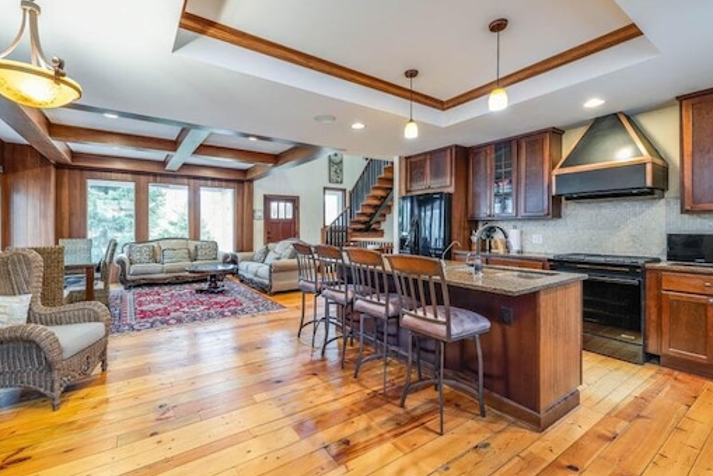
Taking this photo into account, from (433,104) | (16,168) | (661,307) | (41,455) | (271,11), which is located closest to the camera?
(41,455)

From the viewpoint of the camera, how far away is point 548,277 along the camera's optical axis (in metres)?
2.37

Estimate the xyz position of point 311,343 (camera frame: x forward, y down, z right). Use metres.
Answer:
(3.55, 1.06, -0.46)

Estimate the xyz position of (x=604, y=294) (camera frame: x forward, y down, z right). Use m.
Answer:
(3.51, 0.54, 2.34)

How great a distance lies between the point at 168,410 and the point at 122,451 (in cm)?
41

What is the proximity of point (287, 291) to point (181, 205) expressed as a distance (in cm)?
395

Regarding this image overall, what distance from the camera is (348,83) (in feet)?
10.7

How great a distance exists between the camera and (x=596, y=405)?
8.08 ft

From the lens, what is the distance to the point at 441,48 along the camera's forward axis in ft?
9.27

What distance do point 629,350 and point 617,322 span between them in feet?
0.84

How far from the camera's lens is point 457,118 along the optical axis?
398 centimetres

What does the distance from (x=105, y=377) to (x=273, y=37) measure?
290 cm

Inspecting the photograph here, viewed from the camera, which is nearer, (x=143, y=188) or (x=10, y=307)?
(x=10, y=307)

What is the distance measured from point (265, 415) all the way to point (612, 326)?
323cm

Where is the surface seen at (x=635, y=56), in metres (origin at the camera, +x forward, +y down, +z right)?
(2.67, -1.29, 1.98)

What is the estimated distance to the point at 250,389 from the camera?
2.56 metres

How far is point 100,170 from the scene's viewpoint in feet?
24.0

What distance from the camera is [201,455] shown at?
5.98 feet

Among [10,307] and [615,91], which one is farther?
[615,91]

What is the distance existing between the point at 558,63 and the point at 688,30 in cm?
87

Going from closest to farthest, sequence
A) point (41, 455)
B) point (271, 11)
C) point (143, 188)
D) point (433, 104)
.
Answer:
1. point (41, 455)
2. point (271, 11)
3. point (433, 104)
4. point (143, 188)

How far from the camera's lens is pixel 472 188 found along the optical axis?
16.8 ft
